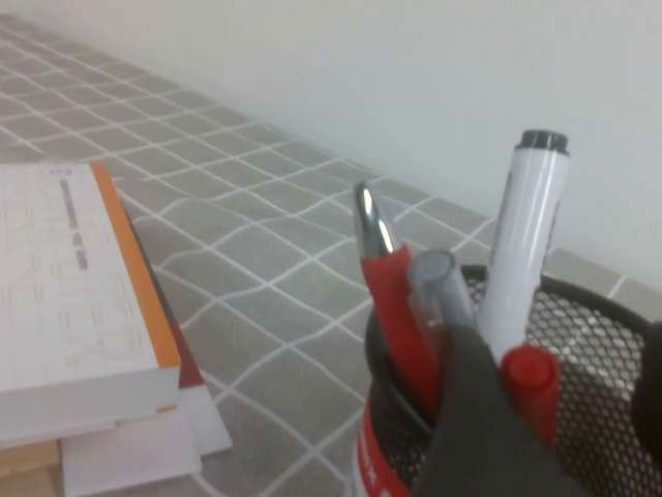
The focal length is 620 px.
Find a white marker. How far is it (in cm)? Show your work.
Pixel: (539, 166)
Endpoints: (495, 240), (545, 252)
Apparent size = √((545 - 495)² + (252 - 240)²) = 51 px
Actual size ≈ 1.3 cm
Depth = focal length · actual size / apparent size = 620 · 1.3 / 51 = 15.8 cm
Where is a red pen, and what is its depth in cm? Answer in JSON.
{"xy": [385, 254], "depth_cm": 14.2}
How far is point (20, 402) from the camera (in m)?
0.20
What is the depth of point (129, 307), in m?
0.24
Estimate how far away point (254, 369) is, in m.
0.30
